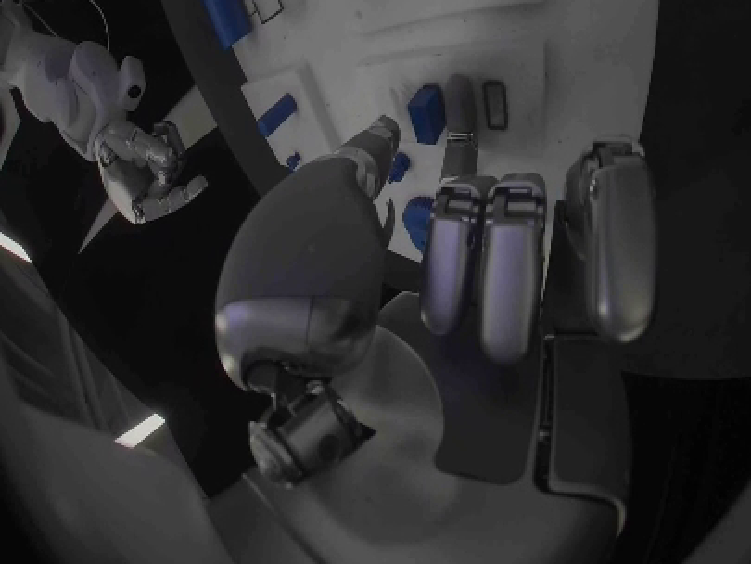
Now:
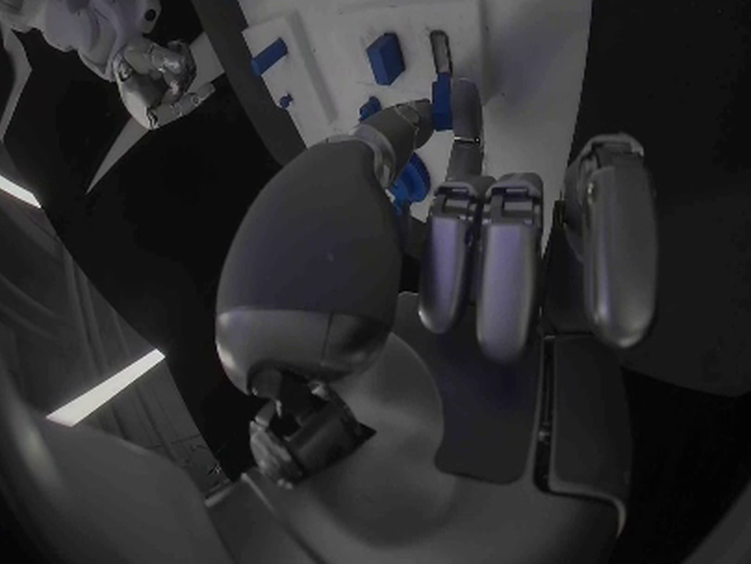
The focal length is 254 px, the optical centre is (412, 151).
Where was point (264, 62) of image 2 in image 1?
[269, 123]
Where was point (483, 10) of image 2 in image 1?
[547, 55]
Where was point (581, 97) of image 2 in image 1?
[640, 135]
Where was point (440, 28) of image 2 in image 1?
[496, 78]
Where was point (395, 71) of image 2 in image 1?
[439, 127]
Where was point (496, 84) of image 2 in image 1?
[553, 132]
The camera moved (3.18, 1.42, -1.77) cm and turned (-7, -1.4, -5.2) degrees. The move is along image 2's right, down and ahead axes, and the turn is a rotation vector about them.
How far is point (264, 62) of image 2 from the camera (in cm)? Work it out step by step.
In image 1: (269, 123)
Lens distortion: too large to triangulate
Depth by eye: about 21.7 cm
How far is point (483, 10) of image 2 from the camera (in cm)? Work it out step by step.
In image 1: (547, 55)
Lens distortion: too large to triangulate
Depth by eye: about 11.4 cm
